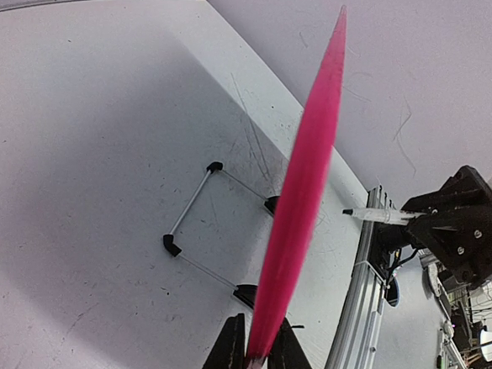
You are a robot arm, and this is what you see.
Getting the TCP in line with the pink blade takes 0.2 inches to the right and 2.6 inches up.
